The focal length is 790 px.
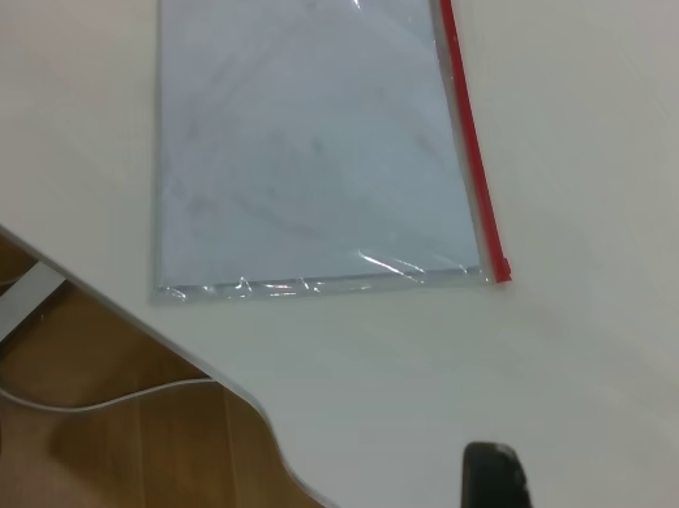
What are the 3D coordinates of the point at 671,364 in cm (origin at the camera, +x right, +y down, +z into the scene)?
(21.1, 7.0, 50.3)

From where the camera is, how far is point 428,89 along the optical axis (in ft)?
2.017

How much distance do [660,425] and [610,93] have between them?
0.878 feet

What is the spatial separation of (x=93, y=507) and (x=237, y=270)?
3.034ft

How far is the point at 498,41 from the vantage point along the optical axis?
644mm

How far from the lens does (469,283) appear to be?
529 mm

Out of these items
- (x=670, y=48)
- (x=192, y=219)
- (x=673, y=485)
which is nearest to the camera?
(x=673, y=485)

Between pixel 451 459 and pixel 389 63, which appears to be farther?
pixel 389 63

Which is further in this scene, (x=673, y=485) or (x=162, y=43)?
(x=162, y=43)

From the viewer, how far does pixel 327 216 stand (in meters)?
0.552

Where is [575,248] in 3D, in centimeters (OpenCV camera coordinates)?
(16.2, -0.4, 54.6)

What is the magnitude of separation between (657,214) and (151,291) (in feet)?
1.160

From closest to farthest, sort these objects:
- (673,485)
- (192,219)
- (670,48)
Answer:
(673,485) < (192,219) < (670,48)

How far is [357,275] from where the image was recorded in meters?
0.530

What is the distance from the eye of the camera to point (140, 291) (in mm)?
520

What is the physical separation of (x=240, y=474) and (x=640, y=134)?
0.941 metres

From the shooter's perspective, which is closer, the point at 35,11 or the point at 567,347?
the point at 567,347

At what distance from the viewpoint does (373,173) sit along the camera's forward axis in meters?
0.572

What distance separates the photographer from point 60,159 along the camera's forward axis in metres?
0.573

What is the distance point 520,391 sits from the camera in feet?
1.609

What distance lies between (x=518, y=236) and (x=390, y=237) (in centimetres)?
8.9

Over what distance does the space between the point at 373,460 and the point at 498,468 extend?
1.199ft

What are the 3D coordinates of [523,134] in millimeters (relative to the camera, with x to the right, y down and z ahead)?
(137, -89, 595)
